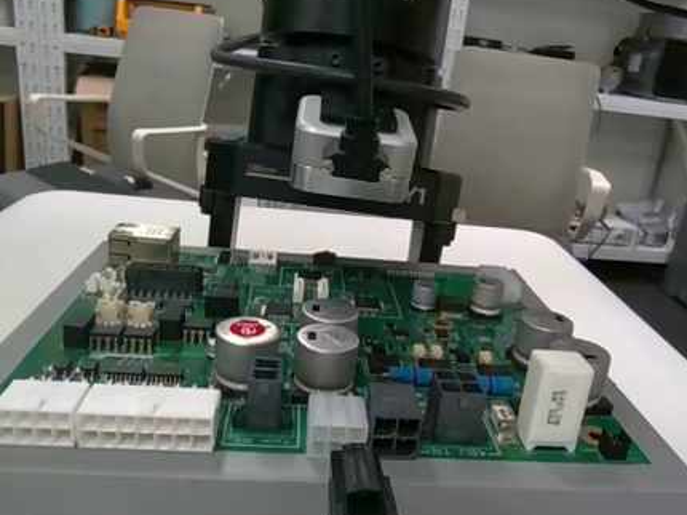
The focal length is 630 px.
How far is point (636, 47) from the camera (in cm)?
282.2
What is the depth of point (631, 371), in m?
0.55
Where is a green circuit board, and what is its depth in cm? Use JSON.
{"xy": [158, 331], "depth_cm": 20.7}
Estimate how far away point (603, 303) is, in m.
0.70
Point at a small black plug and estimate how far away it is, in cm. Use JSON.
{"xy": [363, 511], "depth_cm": 11.7}
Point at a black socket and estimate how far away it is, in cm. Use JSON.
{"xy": [398, 413], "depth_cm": 15.9}
